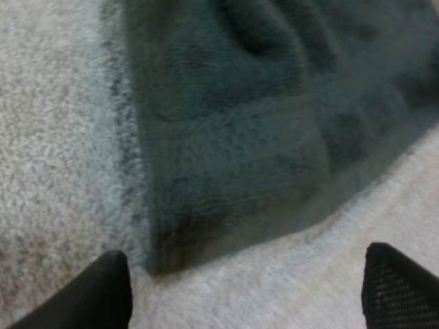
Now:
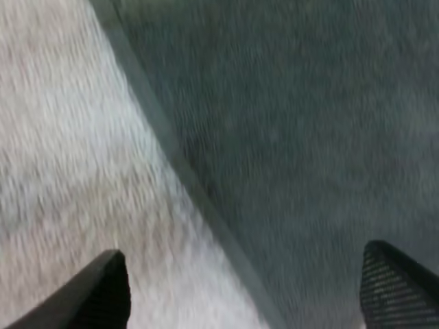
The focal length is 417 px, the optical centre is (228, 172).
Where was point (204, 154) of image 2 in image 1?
out of view
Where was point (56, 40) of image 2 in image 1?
out of view
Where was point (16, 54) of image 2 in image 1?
out of view
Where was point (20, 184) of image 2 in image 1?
out of view
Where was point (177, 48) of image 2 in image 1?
out of view
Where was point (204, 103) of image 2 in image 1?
out of view
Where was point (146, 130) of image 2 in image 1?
out of view
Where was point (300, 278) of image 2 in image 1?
out of view
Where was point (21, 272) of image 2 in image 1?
out of view
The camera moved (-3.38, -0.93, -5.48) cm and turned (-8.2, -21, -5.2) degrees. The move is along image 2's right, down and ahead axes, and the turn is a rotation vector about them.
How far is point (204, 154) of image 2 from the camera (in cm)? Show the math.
Same point in image 1: out of view, so can't triangulate
Depth by eye: about 20.1 cm
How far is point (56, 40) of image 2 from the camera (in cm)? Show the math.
Same point in image 1: out of view, so can't triangulate
Depth by eye: about 17.9 cm
